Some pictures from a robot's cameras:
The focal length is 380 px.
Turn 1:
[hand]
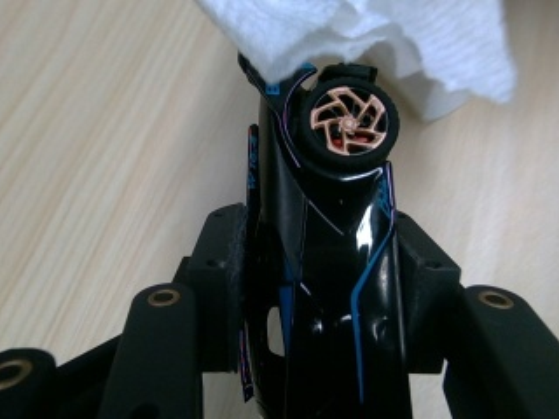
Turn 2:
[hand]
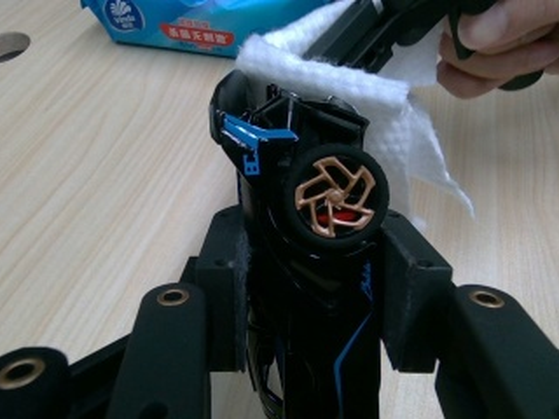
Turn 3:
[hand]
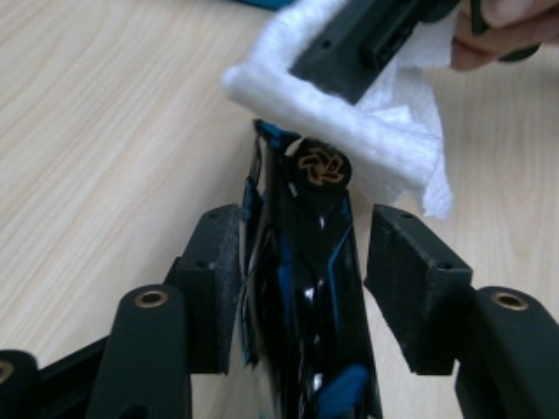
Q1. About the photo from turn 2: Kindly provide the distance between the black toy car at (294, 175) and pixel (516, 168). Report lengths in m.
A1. Roughly 0.213 m.

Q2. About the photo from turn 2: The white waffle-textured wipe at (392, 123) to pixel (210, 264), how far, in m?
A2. It comes to 0.074 m.

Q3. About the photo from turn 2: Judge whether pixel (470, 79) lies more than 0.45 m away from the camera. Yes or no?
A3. No.

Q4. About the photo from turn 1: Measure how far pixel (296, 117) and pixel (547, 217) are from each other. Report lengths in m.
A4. ~0.114 m

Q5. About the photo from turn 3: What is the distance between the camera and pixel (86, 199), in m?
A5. Its depth is about 0.190 m.

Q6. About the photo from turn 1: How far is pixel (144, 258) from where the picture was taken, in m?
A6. Depth: 0.156 m.

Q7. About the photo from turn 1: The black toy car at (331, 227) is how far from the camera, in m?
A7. Depth: 0.081 m.

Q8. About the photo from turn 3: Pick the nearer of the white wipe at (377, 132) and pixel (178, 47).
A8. The white wipe at (377, 132), I think.

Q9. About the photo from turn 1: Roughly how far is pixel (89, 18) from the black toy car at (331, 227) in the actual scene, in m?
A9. That's roughly 0.202 m.

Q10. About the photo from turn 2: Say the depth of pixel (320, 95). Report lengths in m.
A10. Depth: 0.104 m.

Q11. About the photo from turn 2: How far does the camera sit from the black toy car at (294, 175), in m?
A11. Around 0.079 m.

